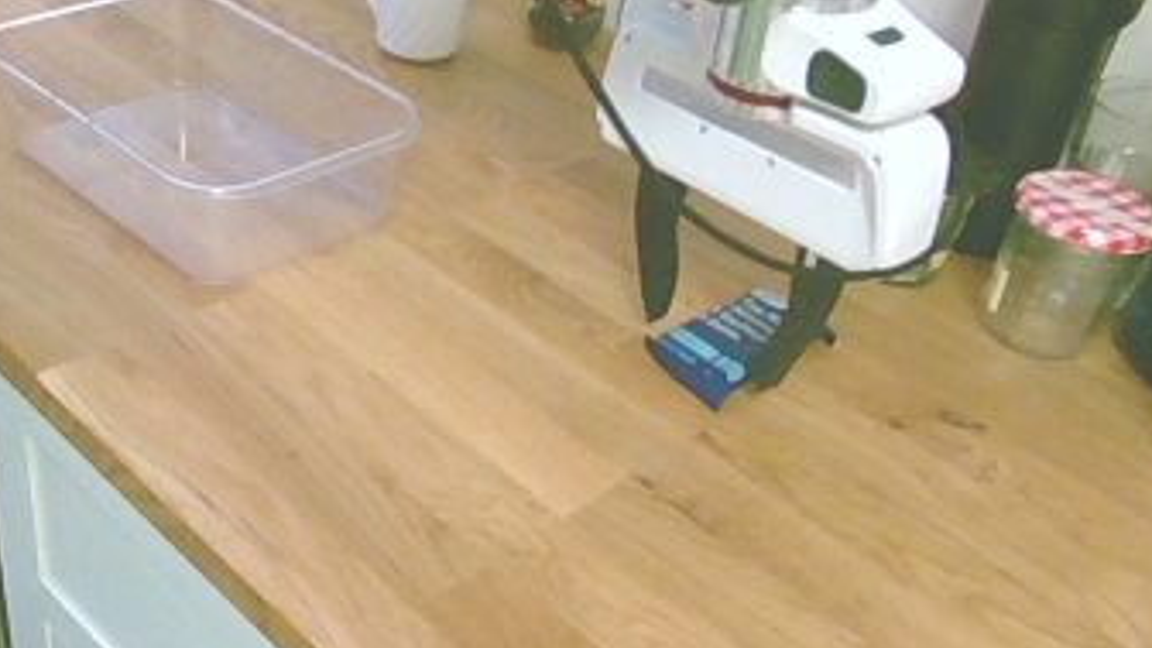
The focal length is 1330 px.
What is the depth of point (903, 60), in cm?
59.7
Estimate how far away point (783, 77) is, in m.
0.61
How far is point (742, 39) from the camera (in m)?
0.61
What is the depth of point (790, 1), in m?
0.60
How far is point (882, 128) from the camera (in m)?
0.60
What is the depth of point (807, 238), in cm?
65.3
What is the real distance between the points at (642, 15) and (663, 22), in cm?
1.6
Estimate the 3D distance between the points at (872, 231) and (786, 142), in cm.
6.4
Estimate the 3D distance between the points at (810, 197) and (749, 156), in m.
0.04
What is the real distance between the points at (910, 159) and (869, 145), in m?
0.02
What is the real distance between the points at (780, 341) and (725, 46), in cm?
16.1
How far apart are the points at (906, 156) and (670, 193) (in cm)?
15.3
